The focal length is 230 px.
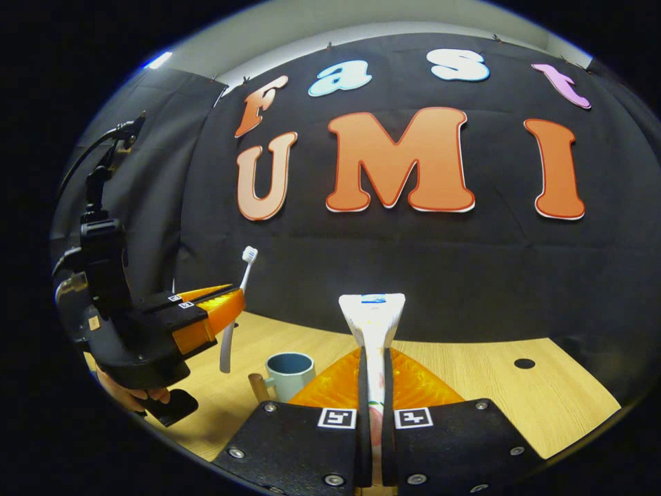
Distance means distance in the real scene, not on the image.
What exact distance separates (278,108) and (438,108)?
1.793 ft

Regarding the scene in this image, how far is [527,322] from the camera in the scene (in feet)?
1.161

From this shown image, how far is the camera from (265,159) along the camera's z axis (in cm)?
65.9

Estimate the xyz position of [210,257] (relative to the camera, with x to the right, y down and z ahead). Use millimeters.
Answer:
(-482, 37, 785)

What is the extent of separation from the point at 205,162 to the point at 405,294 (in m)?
0.963

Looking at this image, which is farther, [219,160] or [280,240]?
[219,160]

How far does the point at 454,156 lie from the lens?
38.5cm

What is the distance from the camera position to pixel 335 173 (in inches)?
21.02

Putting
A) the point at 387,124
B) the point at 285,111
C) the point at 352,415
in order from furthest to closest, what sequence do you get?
the point at 285,111, the point at 387,124, the point at 352,415

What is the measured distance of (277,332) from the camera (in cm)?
59.8

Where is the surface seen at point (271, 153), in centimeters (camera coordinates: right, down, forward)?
(-20.5, -34.2, 64.4)

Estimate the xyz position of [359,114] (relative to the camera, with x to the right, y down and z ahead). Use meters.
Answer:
(0.055, -0.405, 0.485)

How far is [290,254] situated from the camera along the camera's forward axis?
633mm

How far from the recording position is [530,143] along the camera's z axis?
0.951 ft

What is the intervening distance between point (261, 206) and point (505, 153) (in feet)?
2.276

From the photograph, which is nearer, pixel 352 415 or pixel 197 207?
pixel 352 415

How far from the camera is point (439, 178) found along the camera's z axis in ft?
1.343

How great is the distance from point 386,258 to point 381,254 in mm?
17

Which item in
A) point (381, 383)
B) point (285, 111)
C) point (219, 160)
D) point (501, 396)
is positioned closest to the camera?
point (381, 383)

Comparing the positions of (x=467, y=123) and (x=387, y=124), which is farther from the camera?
(x=387, y=124)

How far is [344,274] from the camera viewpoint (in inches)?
22.10

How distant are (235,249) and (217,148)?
0.505m

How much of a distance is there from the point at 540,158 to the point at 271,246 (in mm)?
780
